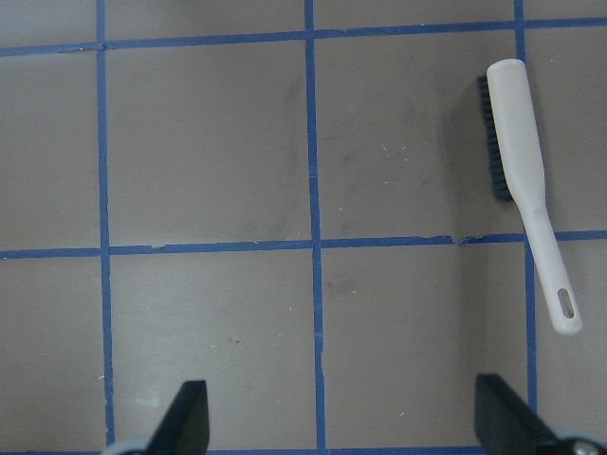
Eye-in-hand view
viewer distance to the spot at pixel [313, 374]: 498 millimetres
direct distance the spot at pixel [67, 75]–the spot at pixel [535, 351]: 617 millimetres
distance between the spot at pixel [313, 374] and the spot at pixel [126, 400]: 218 millimetres
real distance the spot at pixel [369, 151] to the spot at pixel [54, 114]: 366 millimetres
